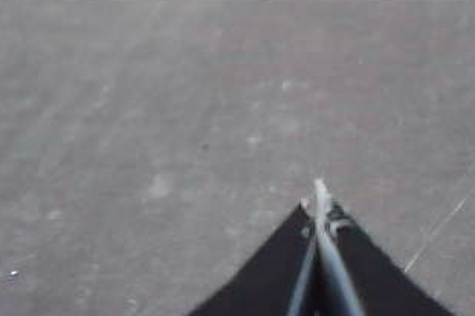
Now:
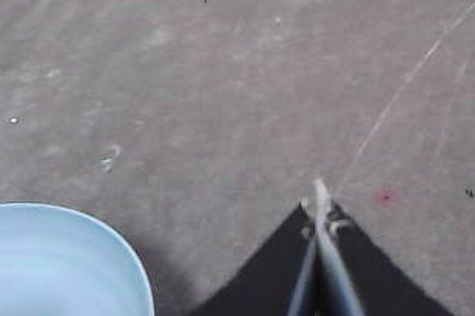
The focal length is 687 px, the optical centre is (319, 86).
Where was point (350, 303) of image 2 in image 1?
on the gripper
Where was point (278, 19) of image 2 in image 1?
[272, 188]
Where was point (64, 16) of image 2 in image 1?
[68, 136]
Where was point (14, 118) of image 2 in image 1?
[14, 268]
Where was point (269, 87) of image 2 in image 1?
hidden
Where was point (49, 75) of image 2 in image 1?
[50, 216]
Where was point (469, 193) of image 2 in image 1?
out of view
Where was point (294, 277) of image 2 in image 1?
on the gripper
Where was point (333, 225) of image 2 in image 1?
on the gripper
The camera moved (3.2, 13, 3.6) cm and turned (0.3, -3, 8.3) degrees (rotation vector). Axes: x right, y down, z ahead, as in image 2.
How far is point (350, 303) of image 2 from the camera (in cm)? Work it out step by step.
Match in image 1: it moves with the camera, so can't triangulate
Estimated depth ≈ 9.0 cm
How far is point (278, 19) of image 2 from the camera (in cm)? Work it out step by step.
Match in image 1: (272, 188)
Lens distortion: small
With the camera's turn undone = (272, 188) rotated by (-0.3, 3, -8.3) degrees = (323, 195)
Parallax in y = 195 - 19 = 176 px
Pixels from centre = 195 - 86 = 109 px
Depth = (focal length · move down - pixels from centre · move ahead) / parallax = (687 · 13 - 109 · 3.6) / 176 = (8931 - 392.4) / 176 = 8538.6 / 176 = 48.5 cm
